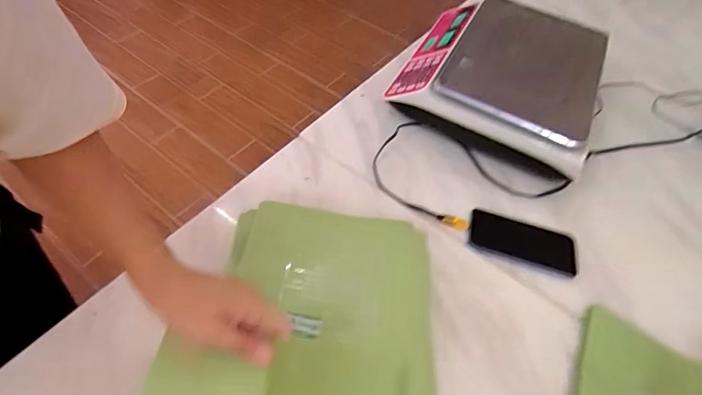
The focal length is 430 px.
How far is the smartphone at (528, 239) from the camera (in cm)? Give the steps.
Edges: (468, 226), (577, 259)
True size across the line of sight ≈ 15.9 cm
Apparent size = √((577 - 468)² + (259 - 226)²) = 114 px
Depth = focal length × true size / apparent size = 430 × 15.9 / 114 = 60.0 cm
